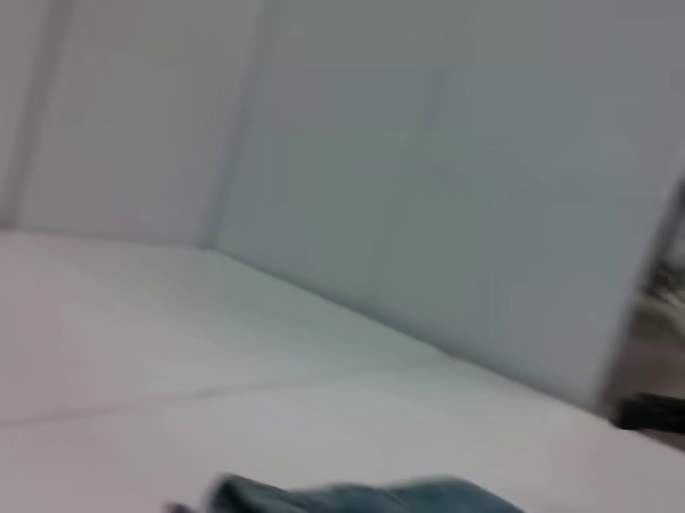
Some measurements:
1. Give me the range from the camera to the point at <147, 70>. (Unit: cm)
110.2cm
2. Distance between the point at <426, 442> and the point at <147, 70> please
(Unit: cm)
81.3cm
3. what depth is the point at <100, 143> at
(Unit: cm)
108.3cm
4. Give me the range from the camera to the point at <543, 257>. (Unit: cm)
91.8cm
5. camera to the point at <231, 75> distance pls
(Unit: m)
1.226m
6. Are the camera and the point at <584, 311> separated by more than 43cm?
yes
